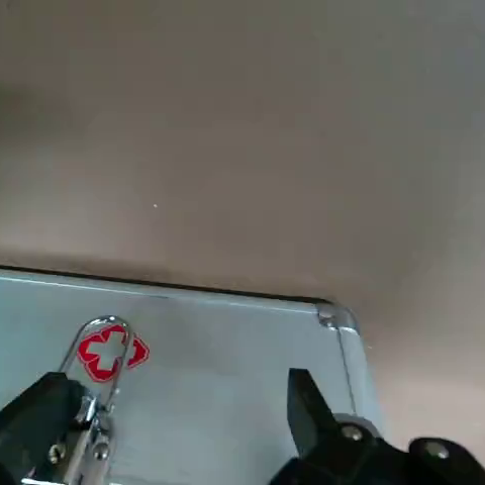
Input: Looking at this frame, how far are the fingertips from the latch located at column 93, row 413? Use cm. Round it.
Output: Approximately 3 centimeters.
